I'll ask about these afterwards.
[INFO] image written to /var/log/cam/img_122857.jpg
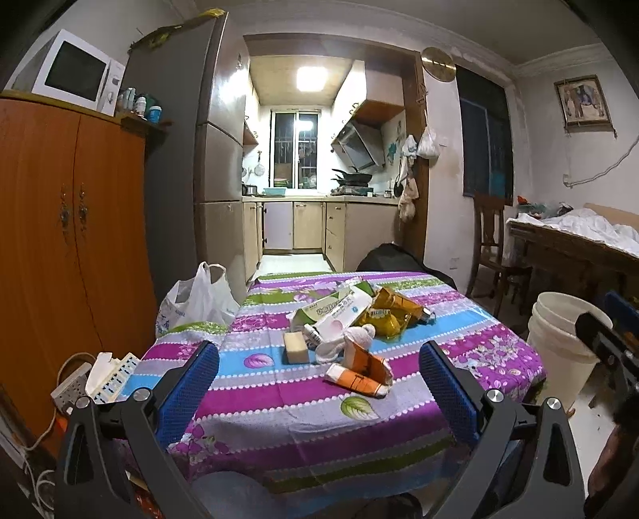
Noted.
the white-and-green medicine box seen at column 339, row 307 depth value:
0.418 m
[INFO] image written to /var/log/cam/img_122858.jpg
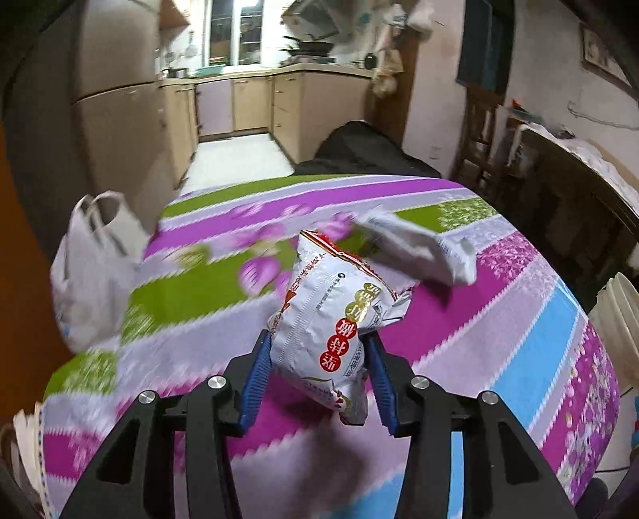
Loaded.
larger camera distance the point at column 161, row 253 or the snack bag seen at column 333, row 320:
The point at column 161, row 253
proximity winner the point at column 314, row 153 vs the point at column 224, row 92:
The point at column 314, row 153
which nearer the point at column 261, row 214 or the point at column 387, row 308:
The point at column 387, row 308
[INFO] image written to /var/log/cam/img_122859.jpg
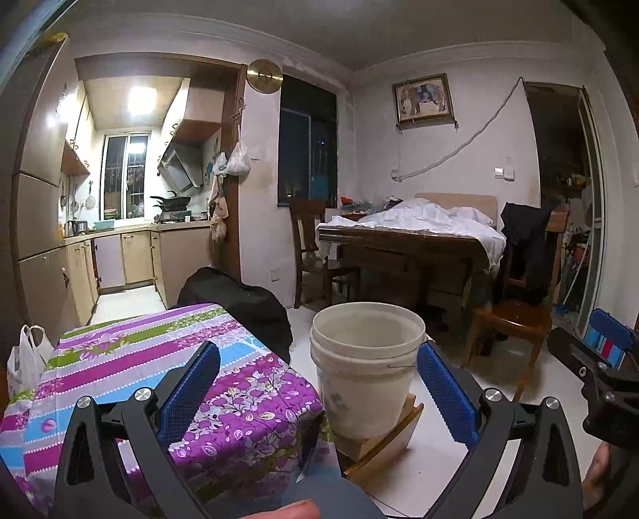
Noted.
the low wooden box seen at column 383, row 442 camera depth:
0.510 m
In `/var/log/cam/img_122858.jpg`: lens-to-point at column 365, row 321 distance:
0.102 m
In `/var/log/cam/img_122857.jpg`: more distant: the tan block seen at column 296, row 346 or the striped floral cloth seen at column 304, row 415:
The tan block
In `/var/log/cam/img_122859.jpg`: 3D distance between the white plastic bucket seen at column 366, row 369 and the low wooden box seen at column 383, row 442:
0.308 m
